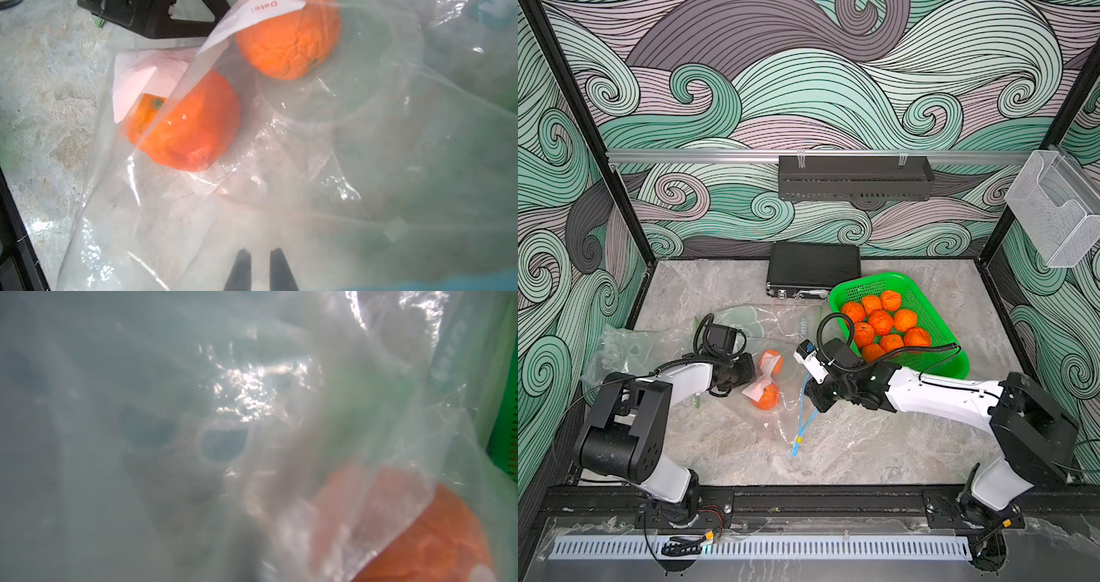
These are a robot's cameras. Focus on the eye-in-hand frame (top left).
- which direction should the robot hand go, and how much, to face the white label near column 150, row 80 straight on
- Just 6.4 cm left and 5.4 cm up.
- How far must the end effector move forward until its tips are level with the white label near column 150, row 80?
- Looks like 7.0 cm.
